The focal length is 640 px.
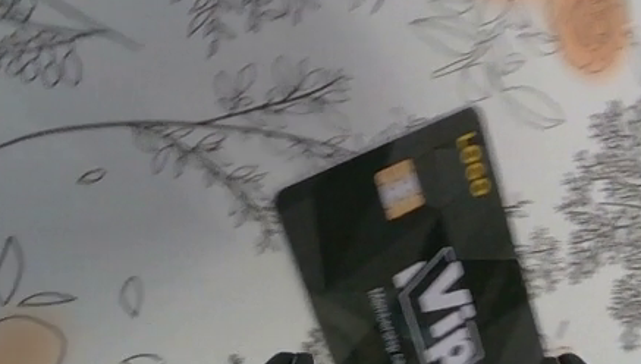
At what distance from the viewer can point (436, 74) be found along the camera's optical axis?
13.9 centimetres

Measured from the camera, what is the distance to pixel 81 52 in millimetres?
111

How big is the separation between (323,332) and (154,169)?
48 mm

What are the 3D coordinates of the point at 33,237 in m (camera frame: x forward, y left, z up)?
(0.111, 0.046, -0.009)

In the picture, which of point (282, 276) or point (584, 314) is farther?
point (584, 314)

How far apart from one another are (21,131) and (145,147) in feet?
0.062

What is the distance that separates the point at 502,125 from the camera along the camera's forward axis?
14.8 centimetres

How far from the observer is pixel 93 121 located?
0.112 m

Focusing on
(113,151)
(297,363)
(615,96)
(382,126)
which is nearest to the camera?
(297,363)

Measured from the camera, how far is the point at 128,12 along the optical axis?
11.3 centimetres

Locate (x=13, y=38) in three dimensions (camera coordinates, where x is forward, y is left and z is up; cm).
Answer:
(10.7, 4.7, 2.3)

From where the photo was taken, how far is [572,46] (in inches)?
6.11

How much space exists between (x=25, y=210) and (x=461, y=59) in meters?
0.091

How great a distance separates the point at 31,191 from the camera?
110 millimetres

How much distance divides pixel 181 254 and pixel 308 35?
48 mm

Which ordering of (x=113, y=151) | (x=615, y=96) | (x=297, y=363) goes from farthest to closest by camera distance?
(x=615, y=96) → (x=113, y=151) → (x=297, y=363)

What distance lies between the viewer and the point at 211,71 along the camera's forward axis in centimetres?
12.0

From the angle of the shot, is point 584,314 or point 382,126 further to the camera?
point 584,314

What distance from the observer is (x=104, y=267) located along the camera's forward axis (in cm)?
11.6

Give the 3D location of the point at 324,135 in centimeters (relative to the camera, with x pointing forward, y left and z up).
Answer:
(13.0, -0.1, 0.9)

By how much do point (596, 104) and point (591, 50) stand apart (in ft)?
0.048

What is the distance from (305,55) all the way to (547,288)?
0.286 ft

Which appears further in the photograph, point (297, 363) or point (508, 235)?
point (508, 235)
